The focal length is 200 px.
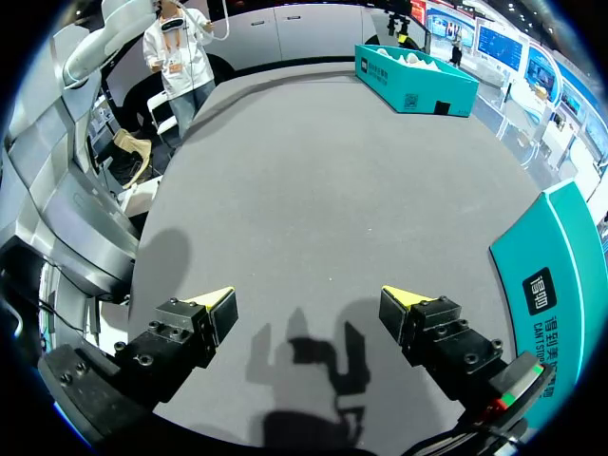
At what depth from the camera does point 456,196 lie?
284 mm

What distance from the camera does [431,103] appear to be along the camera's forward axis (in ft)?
1.347

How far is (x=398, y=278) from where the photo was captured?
0.742 ft

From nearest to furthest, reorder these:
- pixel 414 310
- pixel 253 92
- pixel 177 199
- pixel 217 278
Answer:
pixel 414 310, pixel 217 278, pixel 177 199, pixel 253 92

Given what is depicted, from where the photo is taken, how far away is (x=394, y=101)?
43.9 cm

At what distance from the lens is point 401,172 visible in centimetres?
32.4

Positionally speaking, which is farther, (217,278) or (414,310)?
(217,278)

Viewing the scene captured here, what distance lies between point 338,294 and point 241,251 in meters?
0.143

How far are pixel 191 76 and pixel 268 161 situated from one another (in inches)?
48.31

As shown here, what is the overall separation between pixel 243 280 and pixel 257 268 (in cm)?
2.6

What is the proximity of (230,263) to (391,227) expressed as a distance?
231 mm

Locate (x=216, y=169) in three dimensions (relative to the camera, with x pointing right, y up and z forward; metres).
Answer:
(-0.190, 0.101, 0.379)

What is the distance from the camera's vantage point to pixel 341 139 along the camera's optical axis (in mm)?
390

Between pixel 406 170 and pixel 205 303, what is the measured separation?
0.356 meters

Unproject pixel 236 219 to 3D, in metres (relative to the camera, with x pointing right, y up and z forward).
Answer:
(-0.113, -0.002, 0.302)

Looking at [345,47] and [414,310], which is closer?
[414,310]

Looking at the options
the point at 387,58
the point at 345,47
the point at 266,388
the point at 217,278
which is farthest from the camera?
the point at 345,47

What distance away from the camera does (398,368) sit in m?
0.164

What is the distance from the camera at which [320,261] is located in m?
0.252

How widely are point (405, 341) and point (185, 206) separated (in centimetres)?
38.7

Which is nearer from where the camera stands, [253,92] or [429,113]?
[429,113]

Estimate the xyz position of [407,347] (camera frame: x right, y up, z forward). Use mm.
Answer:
(46, -60, 71)

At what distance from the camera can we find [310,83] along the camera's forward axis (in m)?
0.608
